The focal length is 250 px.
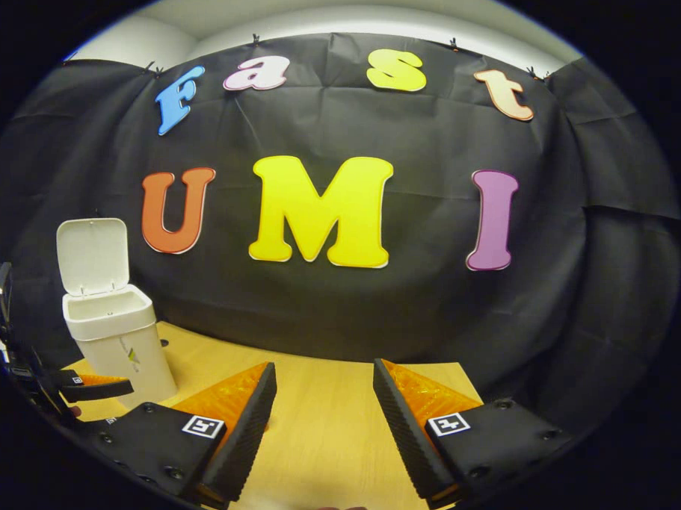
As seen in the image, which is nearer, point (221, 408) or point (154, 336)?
point (221, 408)

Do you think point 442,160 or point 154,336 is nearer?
point 154,336

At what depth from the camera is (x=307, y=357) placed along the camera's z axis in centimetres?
69.0

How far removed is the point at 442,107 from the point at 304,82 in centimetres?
43.9

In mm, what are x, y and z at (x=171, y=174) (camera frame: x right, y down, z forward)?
(-526, -294, 579)

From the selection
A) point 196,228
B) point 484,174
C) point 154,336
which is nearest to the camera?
point 154,336

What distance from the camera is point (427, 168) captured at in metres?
0.562

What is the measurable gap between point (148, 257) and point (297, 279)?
1.748 feet

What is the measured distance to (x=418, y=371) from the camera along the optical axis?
640 millimetres

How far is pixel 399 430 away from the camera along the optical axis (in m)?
0.078

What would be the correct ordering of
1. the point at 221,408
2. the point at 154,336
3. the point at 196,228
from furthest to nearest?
the point at 196,228 > the point at 154,336 > the point at 221,408

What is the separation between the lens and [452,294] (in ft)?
1.947

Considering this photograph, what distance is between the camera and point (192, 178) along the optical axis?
0.584 m

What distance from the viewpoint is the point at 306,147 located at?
569mm

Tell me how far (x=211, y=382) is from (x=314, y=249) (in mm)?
487

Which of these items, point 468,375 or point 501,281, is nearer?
point 501,281

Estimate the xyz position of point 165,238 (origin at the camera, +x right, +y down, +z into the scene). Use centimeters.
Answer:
(-54.3, -6.1, 60.4)

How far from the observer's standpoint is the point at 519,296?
1.913 feet

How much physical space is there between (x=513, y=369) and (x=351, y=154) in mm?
1016

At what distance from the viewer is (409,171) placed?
0.563 m

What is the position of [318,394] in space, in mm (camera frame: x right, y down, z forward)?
(-50, 407, 520)

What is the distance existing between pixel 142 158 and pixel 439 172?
3.207 feet

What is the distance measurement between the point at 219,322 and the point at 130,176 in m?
0.695
